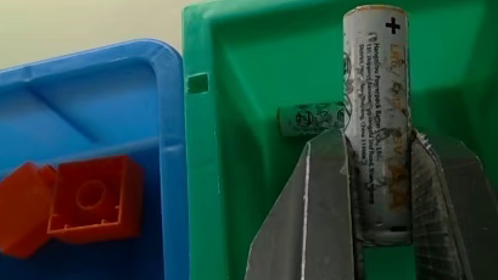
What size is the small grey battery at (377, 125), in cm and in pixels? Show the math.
Actual span ≈ 4.7 cm
Edge pixels: (375, 5), (379, 245)
Span in pixels = √((379 - 375)² + (245 - 5)²) = 240 px
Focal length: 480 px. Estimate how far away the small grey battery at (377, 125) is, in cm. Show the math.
Distance from the camera = focal length × actual span / span in pixels = 480 × 4.7 / 240 = 9.4 cm
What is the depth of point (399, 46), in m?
0.097
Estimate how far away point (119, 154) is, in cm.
22.2
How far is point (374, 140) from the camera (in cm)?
8.9
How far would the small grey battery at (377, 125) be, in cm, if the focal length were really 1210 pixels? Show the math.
Distance from the camera = focal length × actual span / span in pixels = 1210 × 4.7 / 240 = 23.7 cm
